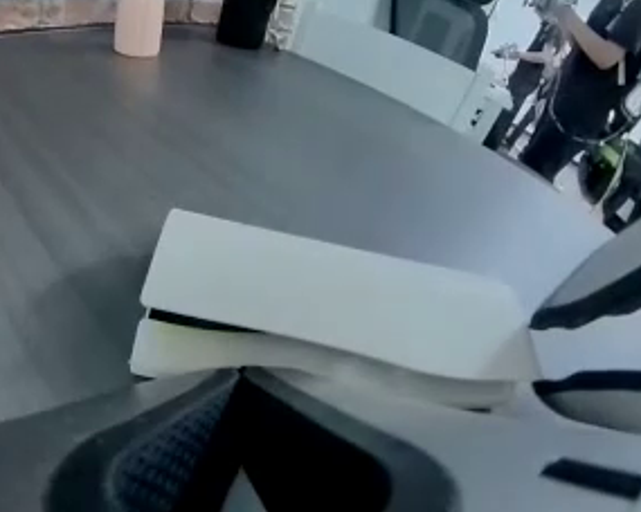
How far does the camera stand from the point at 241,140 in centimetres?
24.6

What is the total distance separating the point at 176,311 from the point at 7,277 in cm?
7.6

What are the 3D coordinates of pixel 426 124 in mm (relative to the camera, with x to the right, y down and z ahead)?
(157, -182, 468)

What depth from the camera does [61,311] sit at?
0.350 ft

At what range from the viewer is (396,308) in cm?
14.5

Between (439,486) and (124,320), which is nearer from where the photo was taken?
(439,486)

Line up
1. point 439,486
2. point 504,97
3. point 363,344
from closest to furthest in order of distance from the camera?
point 439,486 < point 363,344 < point 504,97

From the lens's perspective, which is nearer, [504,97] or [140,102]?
[140,102]

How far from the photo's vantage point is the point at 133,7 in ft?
0.875

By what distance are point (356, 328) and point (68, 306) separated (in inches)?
4.43

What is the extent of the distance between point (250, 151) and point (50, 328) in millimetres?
182

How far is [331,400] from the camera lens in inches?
3.79

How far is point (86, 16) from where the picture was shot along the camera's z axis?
32.3 centimetres

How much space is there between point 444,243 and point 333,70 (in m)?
0.425

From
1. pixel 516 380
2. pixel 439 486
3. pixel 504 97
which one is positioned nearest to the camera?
pixel 439 486

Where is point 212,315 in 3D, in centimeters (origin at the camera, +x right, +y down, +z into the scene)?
(-3.7, 2.2, 11.7)

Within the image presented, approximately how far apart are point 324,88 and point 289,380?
1.368 ft

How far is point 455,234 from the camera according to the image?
26.2cm

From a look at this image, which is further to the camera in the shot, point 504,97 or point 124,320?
point 504,97

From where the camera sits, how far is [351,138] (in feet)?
1.072

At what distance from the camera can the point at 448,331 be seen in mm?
150

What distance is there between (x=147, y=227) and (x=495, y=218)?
296 mm

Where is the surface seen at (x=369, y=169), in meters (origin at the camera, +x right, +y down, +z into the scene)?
(0.044, -0.073, 0.288)
